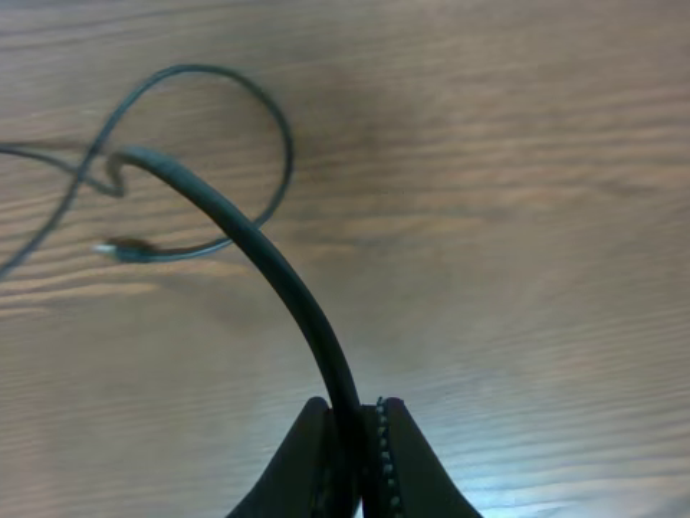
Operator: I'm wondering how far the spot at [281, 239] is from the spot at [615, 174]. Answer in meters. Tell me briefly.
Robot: They're about 0.229 m apart.
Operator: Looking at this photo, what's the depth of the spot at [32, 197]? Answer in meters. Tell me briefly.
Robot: Roughly 0.328 m from the viewpoint.
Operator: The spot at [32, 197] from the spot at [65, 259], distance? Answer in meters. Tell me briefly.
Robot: It comes to 0.052 m.
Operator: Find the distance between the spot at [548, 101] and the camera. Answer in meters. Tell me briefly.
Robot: About 0.318 m.
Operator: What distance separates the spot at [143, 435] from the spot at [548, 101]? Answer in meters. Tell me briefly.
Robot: Estimated: 0.349 m.
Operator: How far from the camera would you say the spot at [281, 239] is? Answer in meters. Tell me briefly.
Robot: That's 0.314 m.
